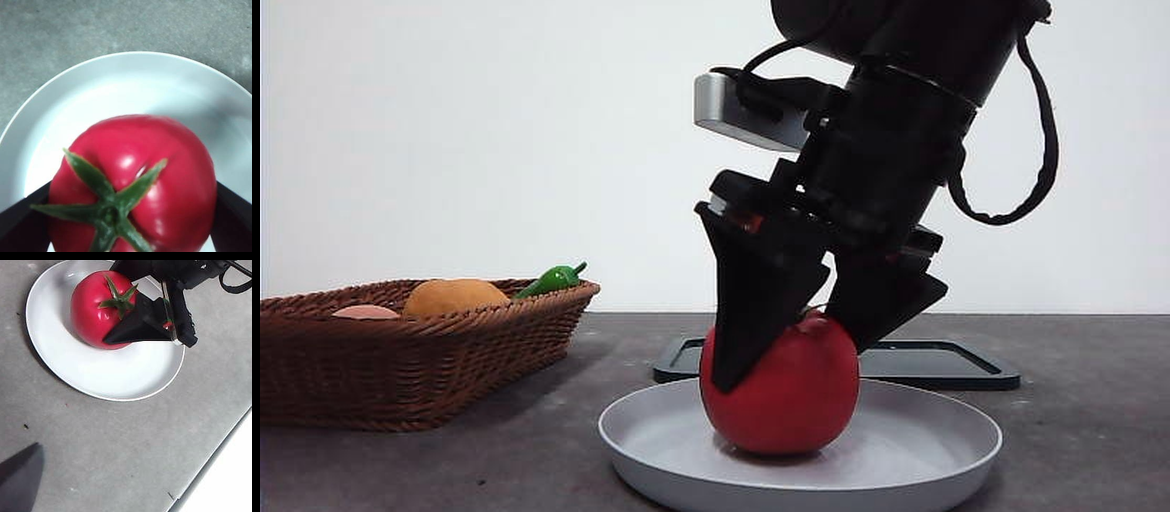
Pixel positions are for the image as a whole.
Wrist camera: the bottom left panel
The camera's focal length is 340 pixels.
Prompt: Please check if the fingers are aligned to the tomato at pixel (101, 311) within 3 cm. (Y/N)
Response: N

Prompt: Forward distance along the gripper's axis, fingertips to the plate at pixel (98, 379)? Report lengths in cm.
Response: 24.1 cm

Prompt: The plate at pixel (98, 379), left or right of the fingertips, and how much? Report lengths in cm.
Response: Left by 6.4 cm

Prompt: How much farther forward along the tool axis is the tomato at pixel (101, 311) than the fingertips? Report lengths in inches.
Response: 9.6 in

